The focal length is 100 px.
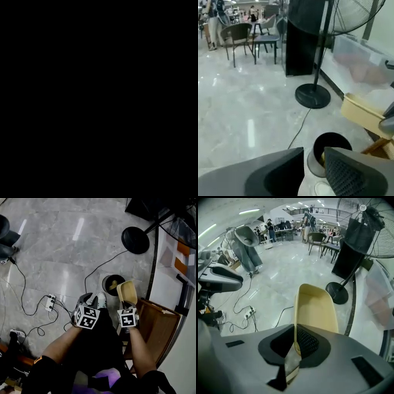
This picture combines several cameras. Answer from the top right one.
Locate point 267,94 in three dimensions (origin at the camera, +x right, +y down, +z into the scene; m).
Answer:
(-0.311, -0.033, 1.137)

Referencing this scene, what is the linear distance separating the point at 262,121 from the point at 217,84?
0.936 m

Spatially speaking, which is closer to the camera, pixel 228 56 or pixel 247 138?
pixel 247 138

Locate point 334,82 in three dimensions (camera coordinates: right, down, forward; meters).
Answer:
(0.479, -0.192, 1.200)

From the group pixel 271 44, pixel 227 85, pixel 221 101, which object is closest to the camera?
pixel 221 101

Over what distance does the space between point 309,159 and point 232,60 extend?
6.884 ft

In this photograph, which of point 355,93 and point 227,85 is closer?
point 355,93

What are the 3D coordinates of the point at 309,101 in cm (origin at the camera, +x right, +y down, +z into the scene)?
(13.3, 3.8, 103.4)

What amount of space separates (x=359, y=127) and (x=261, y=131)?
34.59 inches

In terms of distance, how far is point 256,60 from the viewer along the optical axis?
5.916 feet

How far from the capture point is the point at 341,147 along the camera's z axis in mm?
558

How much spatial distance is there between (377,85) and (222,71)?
80.16 inches

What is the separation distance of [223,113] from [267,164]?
1.104 metres

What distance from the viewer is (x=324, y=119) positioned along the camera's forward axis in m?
0.920

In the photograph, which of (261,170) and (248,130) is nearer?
(261,170)

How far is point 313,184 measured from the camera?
535mm

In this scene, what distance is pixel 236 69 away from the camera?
1.527 m

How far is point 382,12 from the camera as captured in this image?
581 mm

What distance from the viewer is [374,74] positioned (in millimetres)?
570

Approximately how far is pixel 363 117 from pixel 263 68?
5.364ft

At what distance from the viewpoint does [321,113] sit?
0.968m

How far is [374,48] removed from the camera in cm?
80.0

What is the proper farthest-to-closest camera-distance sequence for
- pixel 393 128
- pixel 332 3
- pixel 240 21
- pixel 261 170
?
pixel 240 21, pixel 332 3, pixel 393 128, pixel 261 170
